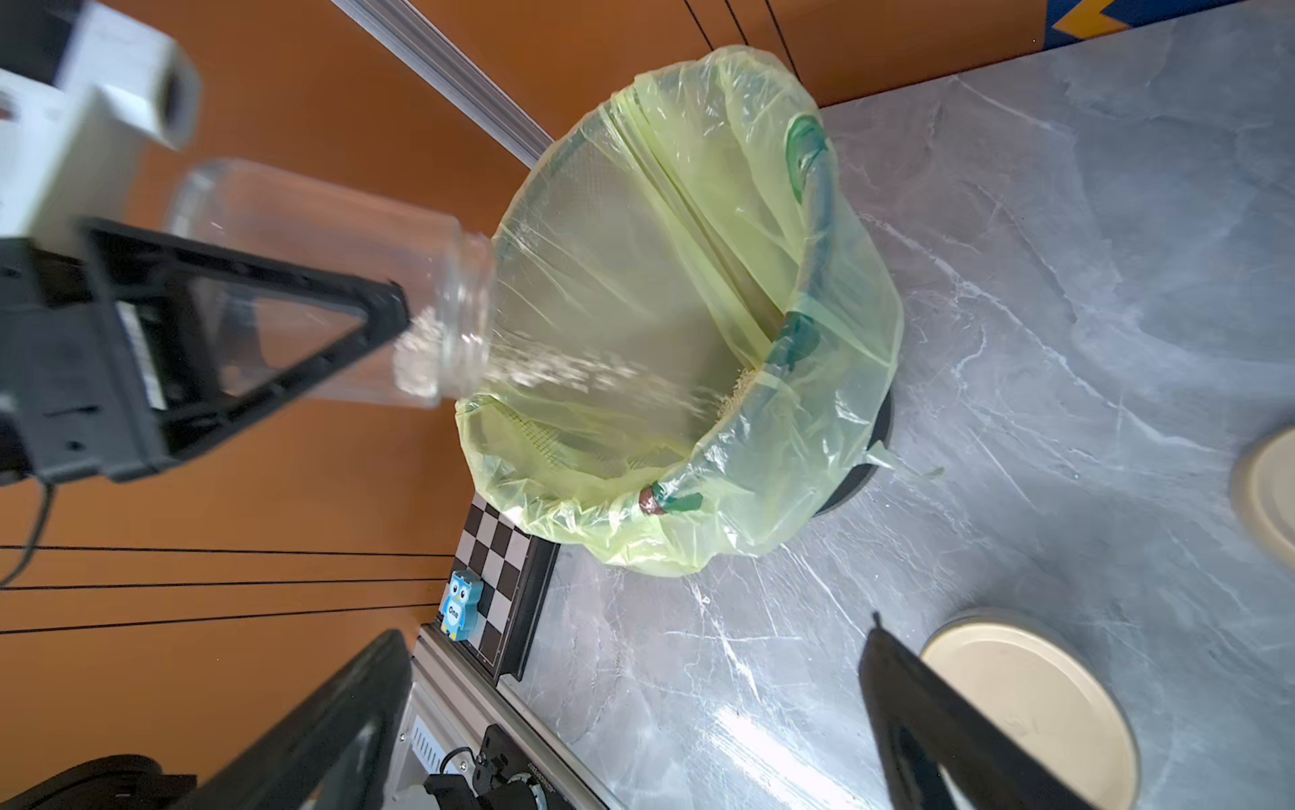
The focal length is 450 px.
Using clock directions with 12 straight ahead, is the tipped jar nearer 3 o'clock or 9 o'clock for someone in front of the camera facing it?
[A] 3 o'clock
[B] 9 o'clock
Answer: [A] 3 o'clock
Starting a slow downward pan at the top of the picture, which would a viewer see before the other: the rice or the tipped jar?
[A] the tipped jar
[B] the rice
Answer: [A] the tipped jar
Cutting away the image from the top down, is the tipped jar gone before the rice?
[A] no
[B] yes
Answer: [B] yes
